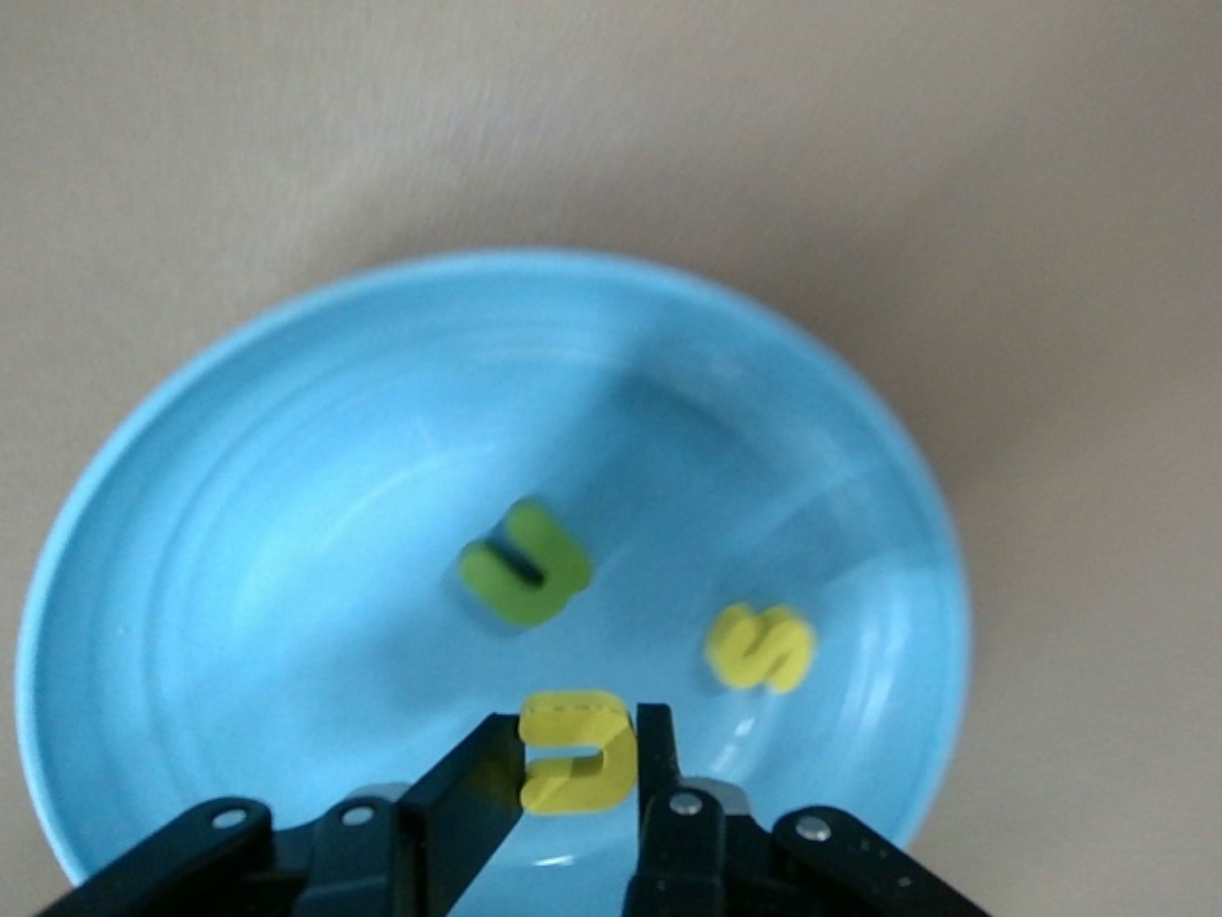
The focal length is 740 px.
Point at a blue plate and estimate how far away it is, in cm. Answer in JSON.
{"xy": [249, 572], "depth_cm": 16.1}
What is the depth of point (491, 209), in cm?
15.3
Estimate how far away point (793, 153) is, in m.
0.159
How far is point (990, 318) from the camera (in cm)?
17.5
